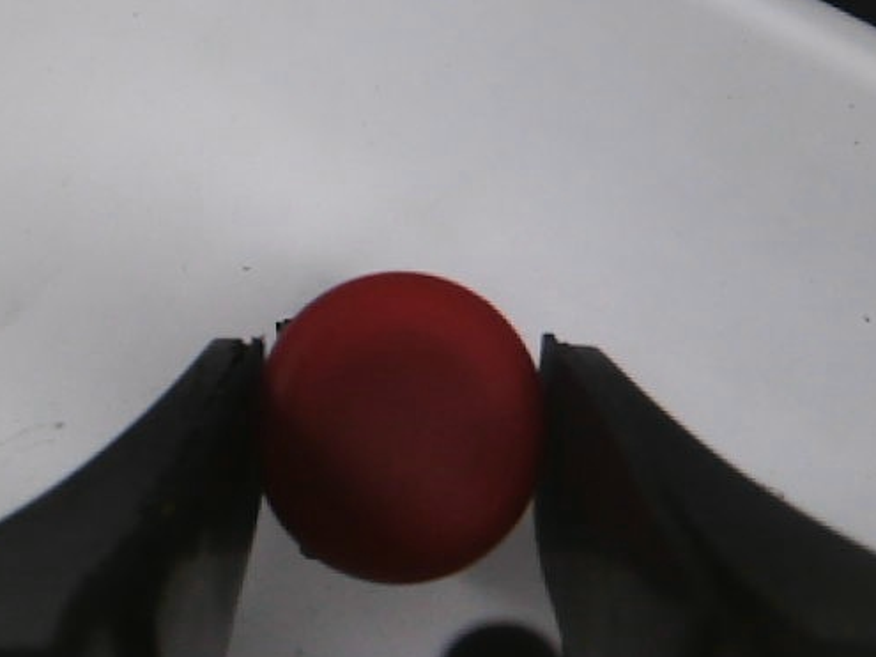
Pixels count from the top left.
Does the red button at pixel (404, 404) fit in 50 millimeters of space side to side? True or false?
True

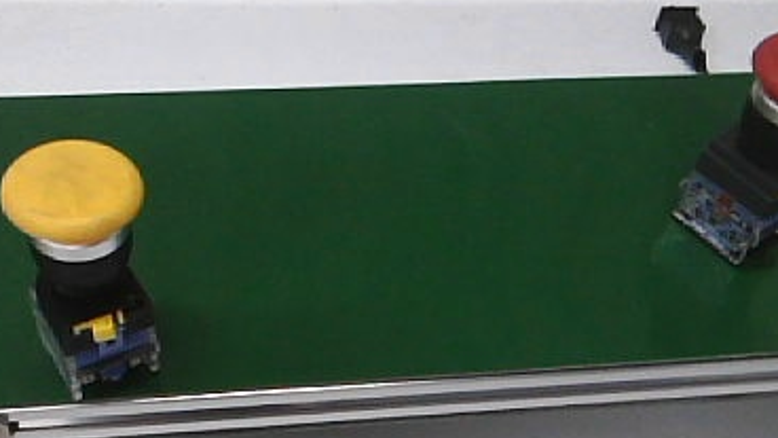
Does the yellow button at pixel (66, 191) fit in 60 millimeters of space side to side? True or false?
True

